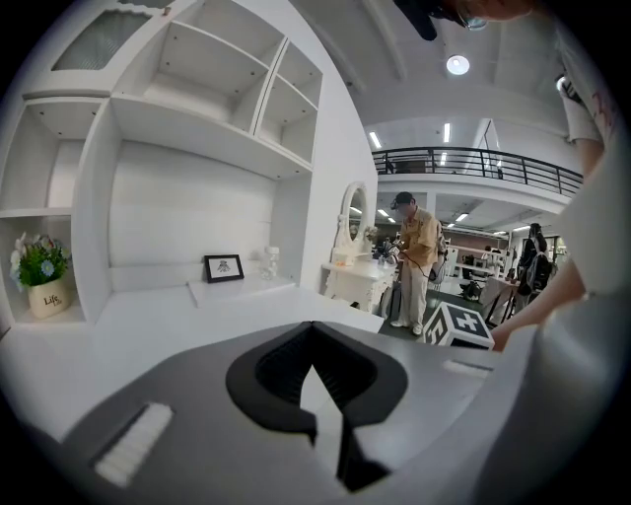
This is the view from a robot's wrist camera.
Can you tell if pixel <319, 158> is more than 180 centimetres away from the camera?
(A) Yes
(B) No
(B)
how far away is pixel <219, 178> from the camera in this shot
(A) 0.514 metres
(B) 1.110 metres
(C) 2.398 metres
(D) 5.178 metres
(A)
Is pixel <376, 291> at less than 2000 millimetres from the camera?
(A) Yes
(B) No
(A)
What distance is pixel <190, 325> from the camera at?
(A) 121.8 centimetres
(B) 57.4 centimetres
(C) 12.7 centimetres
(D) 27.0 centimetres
(D)
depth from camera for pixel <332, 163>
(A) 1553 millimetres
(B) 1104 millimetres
(B)
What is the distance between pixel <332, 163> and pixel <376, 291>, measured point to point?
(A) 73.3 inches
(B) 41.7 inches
(B)
